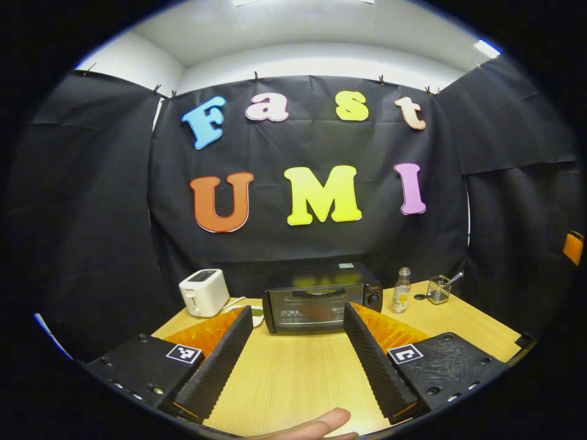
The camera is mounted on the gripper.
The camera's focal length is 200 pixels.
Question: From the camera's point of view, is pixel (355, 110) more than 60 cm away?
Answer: yes

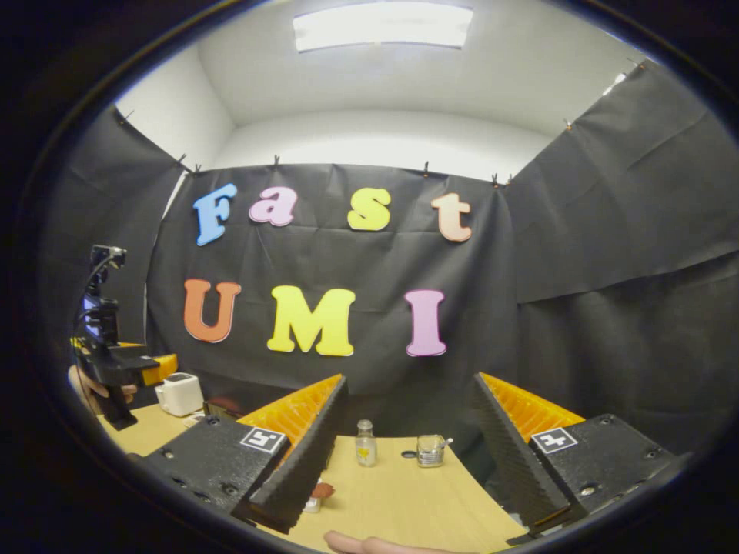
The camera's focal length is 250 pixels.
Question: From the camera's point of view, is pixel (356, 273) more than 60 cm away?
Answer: yes

